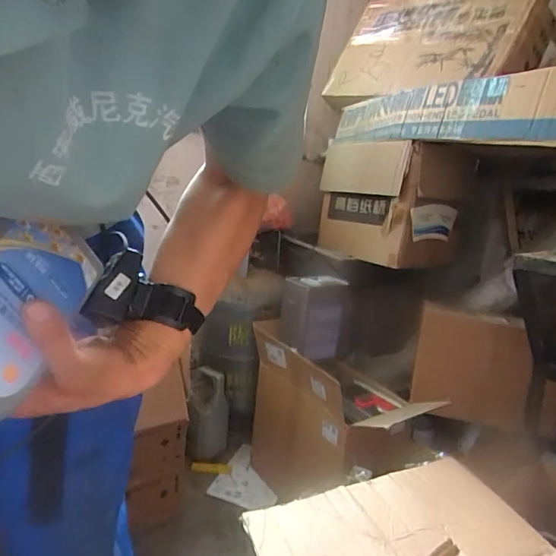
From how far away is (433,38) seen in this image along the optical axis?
127.5 centimetres

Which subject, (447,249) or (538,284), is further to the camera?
(447,249)

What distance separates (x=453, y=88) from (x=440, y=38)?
0.937 ft

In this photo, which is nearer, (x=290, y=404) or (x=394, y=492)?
(x=394, y=492)

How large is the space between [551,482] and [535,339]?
1.175 feet

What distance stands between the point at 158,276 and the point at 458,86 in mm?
941

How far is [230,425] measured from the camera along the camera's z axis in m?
1.386

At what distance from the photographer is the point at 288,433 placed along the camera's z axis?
1148 millimetres

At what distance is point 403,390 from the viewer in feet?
4.455

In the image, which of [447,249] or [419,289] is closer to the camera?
[447,249]

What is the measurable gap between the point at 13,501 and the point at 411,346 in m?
1.238

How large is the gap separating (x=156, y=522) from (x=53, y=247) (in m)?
0.956

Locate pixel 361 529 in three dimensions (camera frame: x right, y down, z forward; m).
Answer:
(0.104, 0.315, 0.556)

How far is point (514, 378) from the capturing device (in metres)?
1.151

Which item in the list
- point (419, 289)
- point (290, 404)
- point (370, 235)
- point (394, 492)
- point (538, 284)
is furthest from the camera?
point (419, 289)

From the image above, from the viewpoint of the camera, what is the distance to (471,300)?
4.863ft

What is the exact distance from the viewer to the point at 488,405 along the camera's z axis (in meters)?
1.211

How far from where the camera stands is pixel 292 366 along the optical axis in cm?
109.4

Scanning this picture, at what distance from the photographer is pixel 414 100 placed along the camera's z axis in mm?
1185

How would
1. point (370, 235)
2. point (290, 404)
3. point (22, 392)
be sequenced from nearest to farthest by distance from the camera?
point (22, 392)
point (290, 404)
point (370, 235)

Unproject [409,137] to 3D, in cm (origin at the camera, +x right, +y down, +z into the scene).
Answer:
(35.1, -37.5, 118.2)

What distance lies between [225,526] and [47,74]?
1.192 m

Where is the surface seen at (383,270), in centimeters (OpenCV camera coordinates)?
(41.1, -2.8, 173.3)
